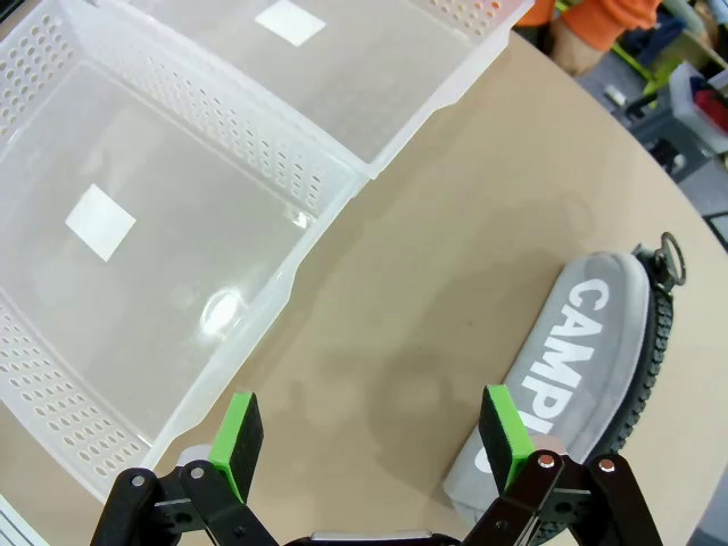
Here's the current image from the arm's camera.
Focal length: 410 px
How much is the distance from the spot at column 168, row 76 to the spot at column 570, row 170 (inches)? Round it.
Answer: about 12 inches
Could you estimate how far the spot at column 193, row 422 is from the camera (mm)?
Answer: about 170 millimeters
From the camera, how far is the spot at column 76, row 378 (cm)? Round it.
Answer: about 22 centimeters
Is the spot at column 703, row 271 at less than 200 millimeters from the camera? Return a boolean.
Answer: false
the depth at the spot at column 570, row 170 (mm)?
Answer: about 308 millimeters
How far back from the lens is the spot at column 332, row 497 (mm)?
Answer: about 242 millimeters
